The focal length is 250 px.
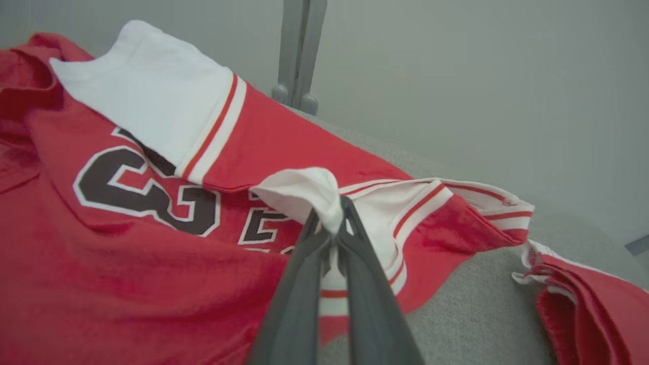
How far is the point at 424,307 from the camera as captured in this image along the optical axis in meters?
0.159

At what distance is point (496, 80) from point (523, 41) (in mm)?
72

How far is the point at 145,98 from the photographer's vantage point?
16.9 cm

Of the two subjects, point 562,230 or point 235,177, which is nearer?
point 235,177

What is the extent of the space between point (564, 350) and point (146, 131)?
288 millimetres

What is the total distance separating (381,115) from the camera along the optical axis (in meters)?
0.556

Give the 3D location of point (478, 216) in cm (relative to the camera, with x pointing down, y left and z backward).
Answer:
(2.1, -9.3, -14.8)

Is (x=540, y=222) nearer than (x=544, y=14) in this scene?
Yes

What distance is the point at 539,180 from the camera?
1.846ft

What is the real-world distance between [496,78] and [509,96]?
47 millimetres

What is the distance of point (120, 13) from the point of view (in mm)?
532

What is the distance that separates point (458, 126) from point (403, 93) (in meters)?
0.142

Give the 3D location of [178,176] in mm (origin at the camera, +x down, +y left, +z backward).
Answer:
(-3, 87, -150)

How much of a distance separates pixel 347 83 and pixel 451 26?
20.7cm

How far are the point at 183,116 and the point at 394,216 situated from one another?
6.09 inches

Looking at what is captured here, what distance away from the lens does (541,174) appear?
1.809 ft

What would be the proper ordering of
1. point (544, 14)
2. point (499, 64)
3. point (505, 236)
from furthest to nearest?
point (499, 64), point (544, 14), point (505, 236)

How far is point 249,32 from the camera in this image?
0.500 metres

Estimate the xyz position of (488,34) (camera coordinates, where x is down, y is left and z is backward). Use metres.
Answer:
(-0.247, -0.279, -0.410)

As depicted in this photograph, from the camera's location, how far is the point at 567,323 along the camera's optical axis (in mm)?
143

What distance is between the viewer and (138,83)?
0.564ft

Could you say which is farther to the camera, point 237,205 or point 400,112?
point 400,112

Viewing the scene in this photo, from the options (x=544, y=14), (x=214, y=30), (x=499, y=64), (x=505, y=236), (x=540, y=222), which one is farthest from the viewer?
(x=214, y=30)
